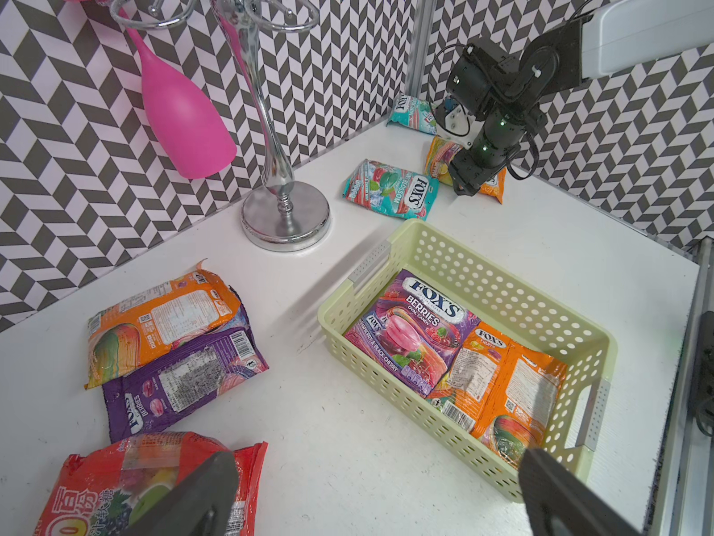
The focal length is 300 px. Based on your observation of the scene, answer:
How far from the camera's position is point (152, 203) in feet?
1.492

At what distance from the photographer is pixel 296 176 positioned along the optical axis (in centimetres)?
59.5

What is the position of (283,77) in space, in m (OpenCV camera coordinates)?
(-0.120, -0.293, 0.516)

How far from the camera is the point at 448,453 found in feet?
1.066

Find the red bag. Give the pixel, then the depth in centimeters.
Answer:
(104,483), 25.0 centimeters

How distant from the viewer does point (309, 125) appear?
604mm

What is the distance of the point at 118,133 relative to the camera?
38.7cm

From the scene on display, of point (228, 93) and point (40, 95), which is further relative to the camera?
point (228, 93)

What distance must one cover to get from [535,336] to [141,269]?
566 millimetres

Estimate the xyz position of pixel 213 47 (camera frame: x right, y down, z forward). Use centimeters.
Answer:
(-19.0, -27.4, 42.1)

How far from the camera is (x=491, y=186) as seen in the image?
1.935 feet

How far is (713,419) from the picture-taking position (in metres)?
0.352

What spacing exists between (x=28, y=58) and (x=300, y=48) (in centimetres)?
33.8

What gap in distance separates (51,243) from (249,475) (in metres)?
0.371

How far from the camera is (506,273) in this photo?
377 mm

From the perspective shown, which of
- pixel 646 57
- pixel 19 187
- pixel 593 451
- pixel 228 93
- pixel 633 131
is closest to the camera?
pixel 593 451

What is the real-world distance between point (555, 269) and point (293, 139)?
0.516 metres

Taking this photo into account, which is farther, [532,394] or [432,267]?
[432,267]

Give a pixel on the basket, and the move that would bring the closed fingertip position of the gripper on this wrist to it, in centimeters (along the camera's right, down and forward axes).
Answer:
(466,270), offset (15.0, -5.2, 31.9)
